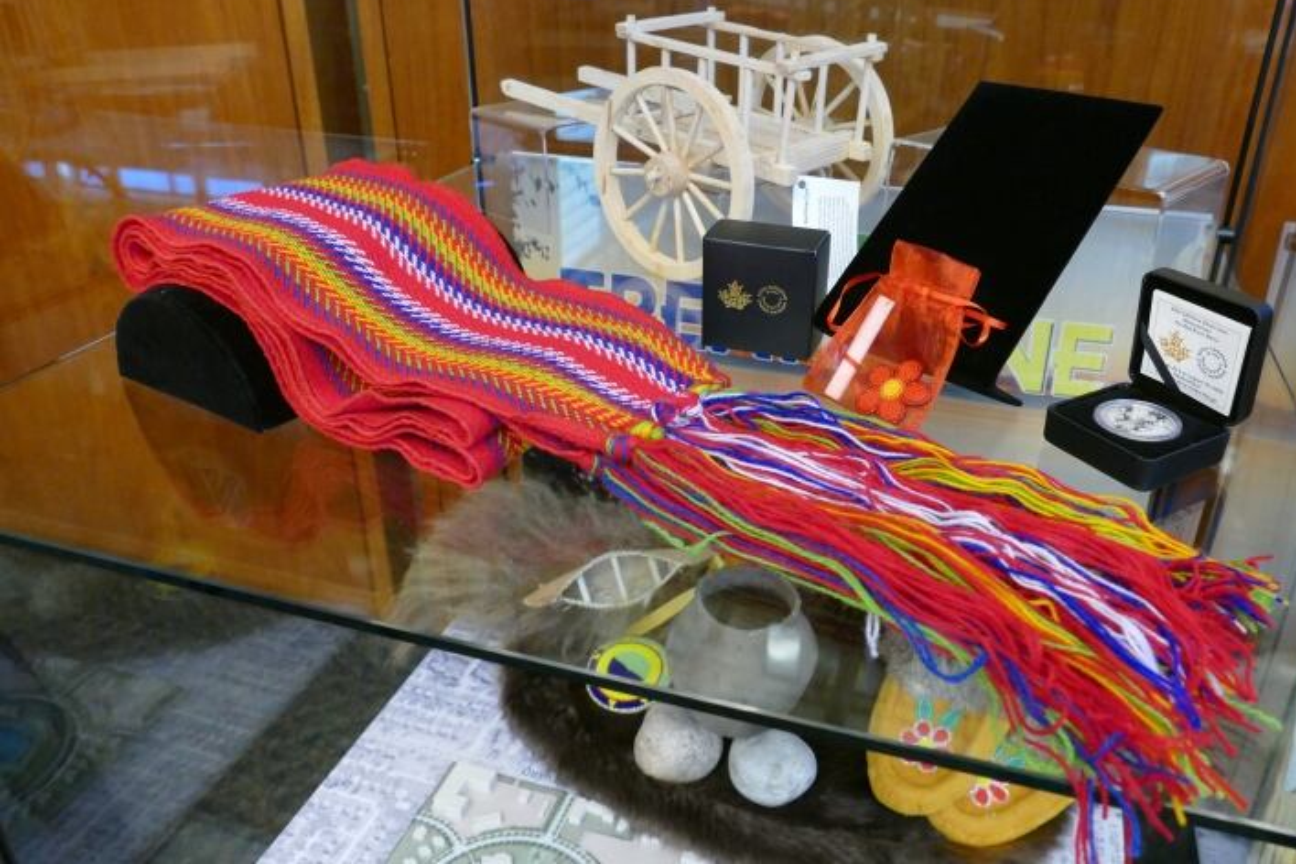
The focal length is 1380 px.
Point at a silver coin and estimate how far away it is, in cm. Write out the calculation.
Pixel: (1137, 420)
Edge pixels: (1093, 412), (1183, 427)
Size in the image = sqrt((1183 - 1093)**2 + (427 - 412)**2) = 91 px
Actual size ~ 4.6 cm
Distance from the camera = focal length * actual size / size in the image = 1380 * 4.6 / 91 = 69.8 cm
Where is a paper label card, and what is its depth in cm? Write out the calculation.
Pixel: (1196, 350)
Edge pixels: (1152, 293), (1232, 407)
Size in the image = sqrt((1232 - 1152)**2 + (407 - 293)**2) = 139 px
Actual size ~ 7.0 cm
Distance from the camera = focal length * actual size / size in the image = 1380 * 7.0 / 139 = 69.5 cm
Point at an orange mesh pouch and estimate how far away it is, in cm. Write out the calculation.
Pixel: (901, 337)
Edge pixels: (841, 403), (965, 264)
Size in the image = sqrt((965 - 841)**2 + (403 - 264)**2) = 186 px
Actual size ~ 10.0 cm
Distance from the camera = focal length * actual size / size in the image = 1380 * 10.0 / 186 = 74.2 cm
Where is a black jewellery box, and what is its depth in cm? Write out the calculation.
Pixel: (1172, 385)
Edge pixels: (1101, 469), (1245, 295)
Size in the image = sqrt((1245 - 1101)**2 + (469 - 295)**2) = 226 px
Actual size ~ 11.3 cm
Distance from the camera = focal length * actual size / size in the image = 1380 * 11.3 / 226 = 69.0 cm
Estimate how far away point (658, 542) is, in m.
0.634
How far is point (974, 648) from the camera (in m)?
0.551
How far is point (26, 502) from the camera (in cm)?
67.5
